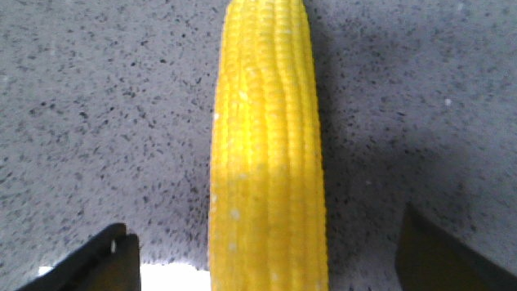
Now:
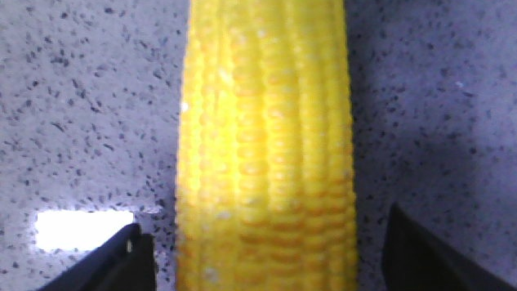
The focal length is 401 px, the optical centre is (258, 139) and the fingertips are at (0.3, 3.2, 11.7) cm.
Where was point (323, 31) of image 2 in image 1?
[300, 69]
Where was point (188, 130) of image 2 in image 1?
[219, 129]
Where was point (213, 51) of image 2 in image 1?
[235, 80]
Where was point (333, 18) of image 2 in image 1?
[306, 62]
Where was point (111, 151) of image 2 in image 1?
[161, 154]
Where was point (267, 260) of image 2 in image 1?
[268, 203]
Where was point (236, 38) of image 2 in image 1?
[249, 72]
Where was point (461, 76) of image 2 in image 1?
[395, 102]
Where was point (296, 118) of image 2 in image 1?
[284, 118]
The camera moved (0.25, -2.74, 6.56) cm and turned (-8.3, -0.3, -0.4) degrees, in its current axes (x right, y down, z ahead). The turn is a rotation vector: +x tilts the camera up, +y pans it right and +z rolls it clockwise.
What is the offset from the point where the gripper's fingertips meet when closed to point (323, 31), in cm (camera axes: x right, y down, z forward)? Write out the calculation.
Match in image 1: (300, 69)
Lens distortion: small
Corrected for the turn = (300, 69) rotated by (8.3, 0.3, 0.4) degrees = (304, 7)
Shift in y = 7 - 31 = -24 px
Pixels from centre = 7 - 139 = -132 px
Depth = (focal length × move down - pixels from centre × move ahead) / shift = (401 × (-2.74) - (-132) × 6.56) / (-24) = (-1098.74 - (-865.92)) / (-24) = -232.82 / (-24) = 9.7 cm
Right of the camera = (x - centre x) × depth / focal length = (323 - 258) × 9.7 / 401 = 1.6 cm
Down from the camera = (y - centre y) × depth / focal length = (31 - 139) × 9.7 / 401 = -2.6 cm
From the fingertips = (right, down, depth) - fingertips = (1.6, -2.6, 9.7) - (0.3, 3.2, 11.7) = (1.3, -5.8, -2.0) cm
Would the fingertips close on that exact spot? no
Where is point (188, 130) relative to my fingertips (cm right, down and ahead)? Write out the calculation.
Match in image 1: (219, 129)
Lens distortion: small
Corrected for the turn = (219, 129) rotated by (8.3, 0.3, 0.4) degrees = (221, 70)
Shift in y = 70 - 130 = -60 px
Pixels from centre = 70 - 139 = -69 px
Depth = (focal length × move down - pixels from centre × move ahead) / shift = (401 × (-2.74) - (-69) × 6.56) / (-60) = (-1098.74 - (-452.64)) / (-60) = -646.1 / (-60) = 10.8 cm
Right of the camera = (x - centre x) × depth / focal length = (188 - 258) × 10.8 / 401 = -1.9 cm
Down from the camera = (y - centre y) × depth / focal length = (130 - 139) × 10.8 / 401 = -0.2 cm
From the fingertips = (right, down, depth) - fingertips = (-1.9, -0.2, 10.8) - (0.3, 3.2, 11.7) = (-2.2, -3.4, -0.9) cm
Would the fingertips close on that exact spot? no
